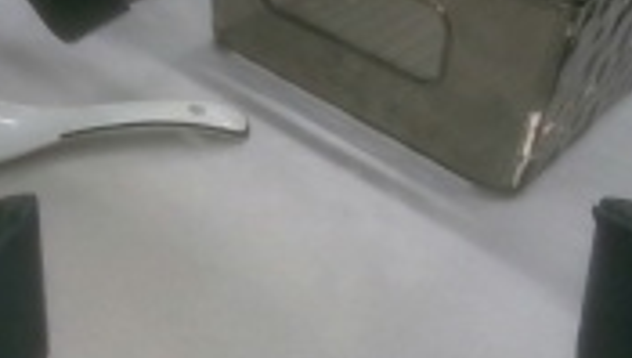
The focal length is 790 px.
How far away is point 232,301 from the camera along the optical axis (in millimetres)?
237

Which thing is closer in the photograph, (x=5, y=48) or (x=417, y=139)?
(x=417, y=139)

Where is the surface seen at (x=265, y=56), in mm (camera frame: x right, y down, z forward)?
(-22, -50, 323)

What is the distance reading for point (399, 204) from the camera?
0.28 meters

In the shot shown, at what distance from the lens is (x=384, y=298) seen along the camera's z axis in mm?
242

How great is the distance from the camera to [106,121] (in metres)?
0.29

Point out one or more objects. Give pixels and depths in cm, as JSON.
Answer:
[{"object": "spoon", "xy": [19, 124], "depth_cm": 29.3}]

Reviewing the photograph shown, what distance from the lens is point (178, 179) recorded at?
0.909 feet

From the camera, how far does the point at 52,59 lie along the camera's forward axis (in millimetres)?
328

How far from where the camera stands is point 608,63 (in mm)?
286

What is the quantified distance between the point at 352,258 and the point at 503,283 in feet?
0.16

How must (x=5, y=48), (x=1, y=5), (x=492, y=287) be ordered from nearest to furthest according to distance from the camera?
(x=492, y=287) → (x=5, y=48) → (x=1, y=5)

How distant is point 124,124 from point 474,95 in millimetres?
127

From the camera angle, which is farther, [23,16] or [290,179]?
[23,16]

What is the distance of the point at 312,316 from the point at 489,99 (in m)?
0.09

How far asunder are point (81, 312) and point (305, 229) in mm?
77

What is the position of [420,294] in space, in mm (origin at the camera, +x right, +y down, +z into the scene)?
(31, 36, 245)

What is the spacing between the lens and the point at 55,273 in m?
0.24
